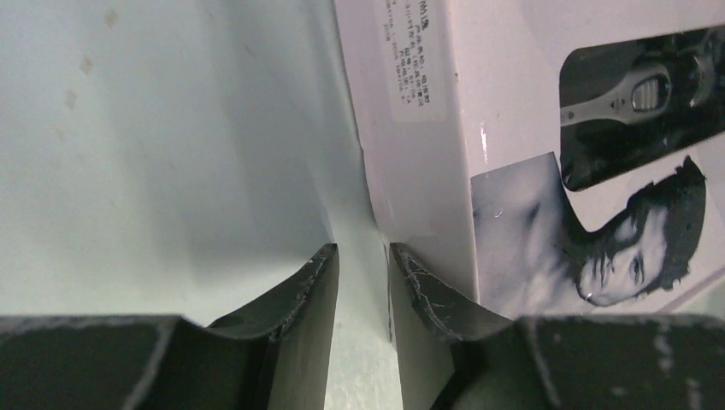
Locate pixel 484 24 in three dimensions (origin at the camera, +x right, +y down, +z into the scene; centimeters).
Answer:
(3.1, -4.8, 9.7)

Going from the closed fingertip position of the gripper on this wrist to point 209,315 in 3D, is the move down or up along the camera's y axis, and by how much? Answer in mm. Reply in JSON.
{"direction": "down", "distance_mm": 23}

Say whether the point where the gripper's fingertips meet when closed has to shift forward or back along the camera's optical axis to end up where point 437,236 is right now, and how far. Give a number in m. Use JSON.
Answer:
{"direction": "back", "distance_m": 0.028}

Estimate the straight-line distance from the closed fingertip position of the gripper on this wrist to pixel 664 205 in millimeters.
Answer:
128

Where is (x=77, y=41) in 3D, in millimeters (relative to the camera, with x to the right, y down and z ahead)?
(-84, -48, 107)

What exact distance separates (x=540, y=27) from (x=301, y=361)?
0.109 meters

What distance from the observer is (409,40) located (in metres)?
0.106

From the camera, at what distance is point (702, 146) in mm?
158

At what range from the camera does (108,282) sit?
0.122 meters

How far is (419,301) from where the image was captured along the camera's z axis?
0.086 meters

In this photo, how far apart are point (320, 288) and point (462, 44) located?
0.074m

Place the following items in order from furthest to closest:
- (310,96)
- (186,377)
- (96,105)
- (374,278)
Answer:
(374,278)
(310,96)
(96,105)
(186,377)

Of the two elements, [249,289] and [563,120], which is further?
[249,289]

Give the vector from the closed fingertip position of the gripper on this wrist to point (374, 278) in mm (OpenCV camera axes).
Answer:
(6, 15, 19)

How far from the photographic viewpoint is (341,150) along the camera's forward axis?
15.0cm

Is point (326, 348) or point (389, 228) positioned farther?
point (389, 228)

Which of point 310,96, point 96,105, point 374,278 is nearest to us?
point 96,105

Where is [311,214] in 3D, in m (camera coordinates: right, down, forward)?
(-0.022, 0.004, 0.150)

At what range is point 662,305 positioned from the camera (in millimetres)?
164

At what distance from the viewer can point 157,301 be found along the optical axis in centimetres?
12.9

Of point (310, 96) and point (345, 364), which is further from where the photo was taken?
point (345, 364)

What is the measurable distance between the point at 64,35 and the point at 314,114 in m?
0.078

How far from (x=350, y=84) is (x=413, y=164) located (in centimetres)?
4.5

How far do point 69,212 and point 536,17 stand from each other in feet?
0.499

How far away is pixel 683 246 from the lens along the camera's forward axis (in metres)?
0.163

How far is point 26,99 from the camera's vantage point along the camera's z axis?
10.4 centimetres

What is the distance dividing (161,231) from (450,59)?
10.8cm
